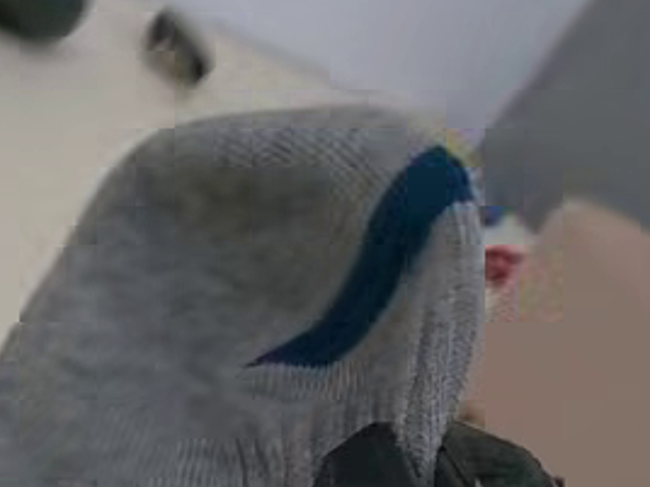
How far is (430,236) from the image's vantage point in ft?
0.335

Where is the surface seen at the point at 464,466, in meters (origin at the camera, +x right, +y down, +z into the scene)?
(0.012, 0.019, 0.080)

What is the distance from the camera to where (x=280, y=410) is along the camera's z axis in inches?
4.19

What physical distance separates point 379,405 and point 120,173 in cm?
4.9

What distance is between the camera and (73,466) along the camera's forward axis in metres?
0.111

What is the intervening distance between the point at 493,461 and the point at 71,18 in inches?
15.98

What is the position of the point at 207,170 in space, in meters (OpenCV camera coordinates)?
(-0.015, -0.009, 0.121)

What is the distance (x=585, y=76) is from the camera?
0.912 meters

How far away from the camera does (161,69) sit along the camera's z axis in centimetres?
56.5

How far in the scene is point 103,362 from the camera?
11.7 cm

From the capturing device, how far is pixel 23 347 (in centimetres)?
12.1

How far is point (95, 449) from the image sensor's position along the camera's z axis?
111 mm

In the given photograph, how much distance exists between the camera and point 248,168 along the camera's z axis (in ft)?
0.389

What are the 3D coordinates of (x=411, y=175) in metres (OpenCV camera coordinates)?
(0.009, -0.007, 0.106)
